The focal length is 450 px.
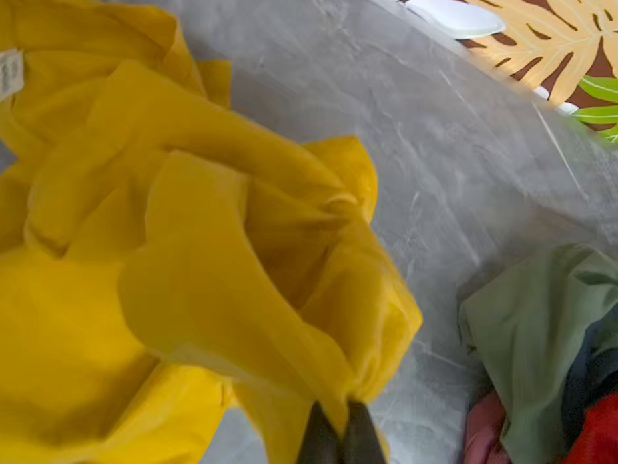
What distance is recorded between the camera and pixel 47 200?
0.20 meters

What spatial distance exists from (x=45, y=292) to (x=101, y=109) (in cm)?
8.0

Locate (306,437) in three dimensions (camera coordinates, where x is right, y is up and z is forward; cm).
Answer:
(0.0, -3.4, 8.6)

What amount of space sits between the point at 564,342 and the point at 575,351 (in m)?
0.01

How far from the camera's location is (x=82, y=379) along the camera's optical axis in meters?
0.21

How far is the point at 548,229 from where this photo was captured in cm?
47.1

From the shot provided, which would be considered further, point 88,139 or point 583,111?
point 583,111

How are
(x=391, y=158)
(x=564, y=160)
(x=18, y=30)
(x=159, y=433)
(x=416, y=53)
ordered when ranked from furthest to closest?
(x=564, y=160), (x=416, y=53), (x=391, y=158), (x=18, y=30), (x=159, y=433)

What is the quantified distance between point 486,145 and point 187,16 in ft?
1.03

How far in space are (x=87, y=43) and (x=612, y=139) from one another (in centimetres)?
64.2

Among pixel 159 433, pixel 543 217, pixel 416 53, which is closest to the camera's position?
pixel 159 433

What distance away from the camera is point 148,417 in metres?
0.22

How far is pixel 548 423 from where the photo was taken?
1.070 feet

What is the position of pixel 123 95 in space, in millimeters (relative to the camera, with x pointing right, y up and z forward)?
(-86, 60, 209)

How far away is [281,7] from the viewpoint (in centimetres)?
38.3

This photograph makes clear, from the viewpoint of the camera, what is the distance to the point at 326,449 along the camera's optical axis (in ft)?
0.27

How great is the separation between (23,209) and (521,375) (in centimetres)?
32.7

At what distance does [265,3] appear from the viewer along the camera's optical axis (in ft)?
1.23

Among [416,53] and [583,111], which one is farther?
[583,111]

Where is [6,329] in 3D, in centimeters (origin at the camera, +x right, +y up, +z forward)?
(-12.6, -3.7, 20.3)

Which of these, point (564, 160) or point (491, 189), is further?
point (564, 160)

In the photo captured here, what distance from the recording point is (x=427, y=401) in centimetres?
36.5

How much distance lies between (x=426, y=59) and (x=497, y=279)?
22.0 centimetres
